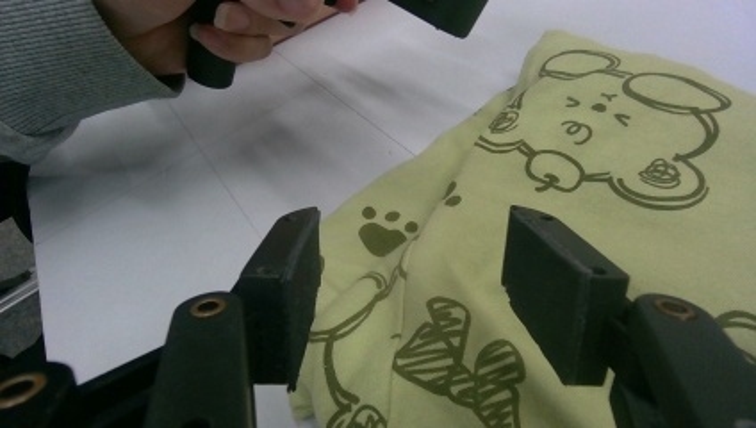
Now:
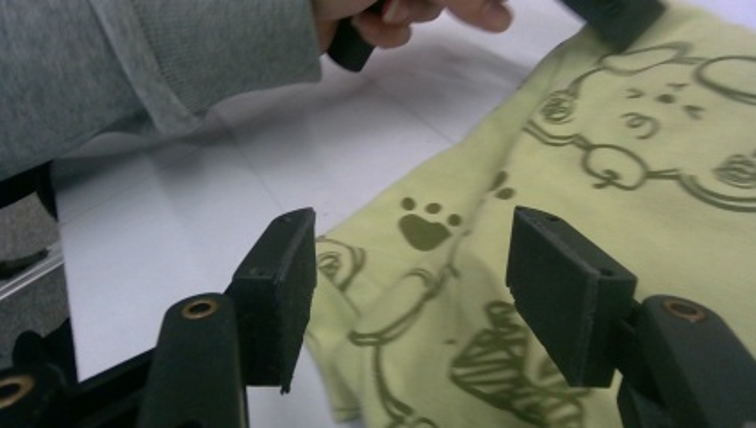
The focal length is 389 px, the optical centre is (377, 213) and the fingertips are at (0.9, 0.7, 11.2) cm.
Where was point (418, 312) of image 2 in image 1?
[369, 311]
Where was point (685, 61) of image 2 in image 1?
[615, 74]
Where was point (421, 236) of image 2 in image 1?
[379, 242]
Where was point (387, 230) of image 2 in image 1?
[348, 238]
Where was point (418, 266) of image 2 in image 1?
[373, 270]
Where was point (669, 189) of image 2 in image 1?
[601, 191]
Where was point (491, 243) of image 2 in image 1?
[437, 246]
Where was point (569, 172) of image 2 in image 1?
[513, 177]
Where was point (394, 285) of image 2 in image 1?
[349, 288]
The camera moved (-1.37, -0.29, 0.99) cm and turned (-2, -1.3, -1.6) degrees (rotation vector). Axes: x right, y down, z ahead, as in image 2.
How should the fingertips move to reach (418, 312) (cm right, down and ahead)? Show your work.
Match in image 1: (369, 311)
Lens distortion: small
Without the rotation = (369, 311) rotated by (2, 1.3, 1.6) degrees = (375, 297)
Parallax in x = 375 - 418 = -43 px
Pixels from centre = 375 - 377 = -2 px
Depth = (focal length * move right - pixels from centre * move ahead) / parallax = (389 * (-1.37) - (-2) * 0.99) / (-43) = (-532.93 - (-1.98)) / (-43) = -530.95 / (-43) = 12.3 cm
Right of the camera = (x - centre x) * depth / focal length = (418 - 377) * 12.3 / 389 = 1.3 cm
Down from the camera = (y - centre y) * depth / focal length = (312 - 213) * 12.3 / 389 = 3.1 cm
From the fingertips = (right, down, depth) - fingertips = (1.3, 3.1, 12.3) - (0.9, 0.7, 11.2) = (0.4, 2.4, 1.1) cm
Between the fingers? no
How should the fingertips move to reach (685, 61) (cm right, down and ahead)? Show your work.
Match in image 1: (615, 74)
Lens distortion: small
Without the rotation = (615, 74) rotated by (2, 1.3, 1.6) degrees = (635, 63)
Parallax in x = 635 - 685 = -50 px
Pixels from centre = 635 - 377 = 258 px
Depth = (focal length * move right - pixels from centre * move ahead) / parallax = (389 * (-1.37) - 258 * 0.99) / (-50) = (-532.93 - 255.42) / (-50) = -788.35 / (-50) = 15.8 cm
Right of the camera ≈ 12.7 cm
Down from the camera ≈ -6.2 cm
From the fingertips = (right, down, depth) - fingertips = (12.7, -6.2, 15.8) - (0.9, 0.7, 11.2) = (11.8, -6.9, 4.6) cm
Between the fingers? no
